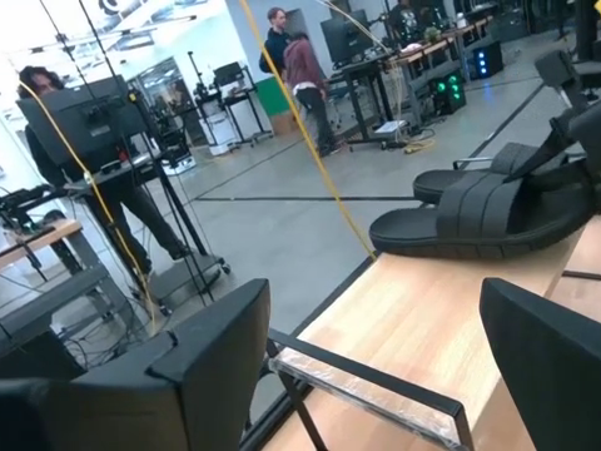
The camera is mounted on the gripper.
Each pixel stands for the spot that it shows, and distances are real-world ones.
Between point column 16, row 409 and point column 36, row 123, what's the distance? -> That's roughly 260.6 centimeters.
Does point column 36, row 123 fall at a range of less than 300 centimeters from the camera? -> Yes.
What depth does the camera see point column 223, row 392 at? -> That's 7.6 centimeters.
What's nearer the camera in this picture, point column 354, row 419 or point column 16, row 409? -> Point column 16, row 409 is in front.
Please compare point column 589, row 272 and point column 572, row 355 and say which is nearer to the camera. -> Closer: point column 572, row 355
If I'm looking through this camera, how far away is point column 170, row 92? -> It's about 547.4 centimeters away.
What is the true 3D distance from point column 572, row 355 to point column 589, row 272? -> Approximately 60.4 centimeters.
